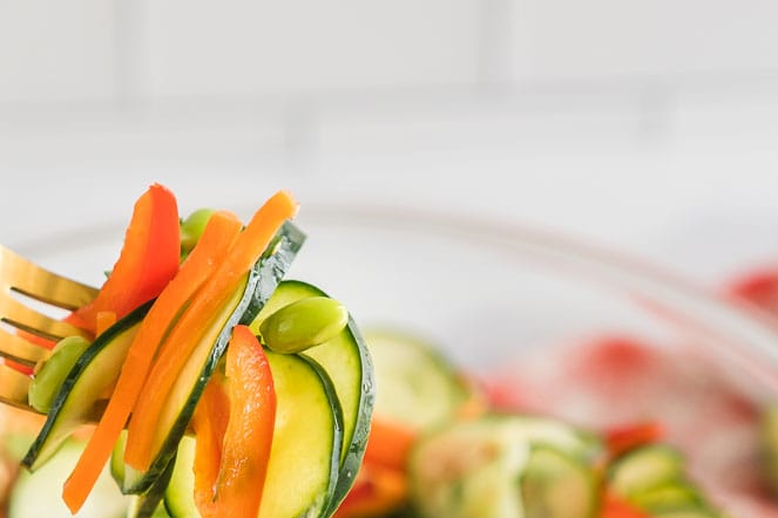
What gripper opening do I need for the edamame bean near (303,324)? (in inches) 0.3
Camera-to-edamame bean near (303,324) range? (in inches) 12.8
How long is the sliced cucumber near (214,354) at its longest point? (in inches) 2.0
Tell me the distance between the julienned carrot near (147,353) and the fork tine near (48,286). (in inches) 1.7
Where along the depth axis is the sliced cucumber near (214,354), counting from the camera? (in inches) 12.7
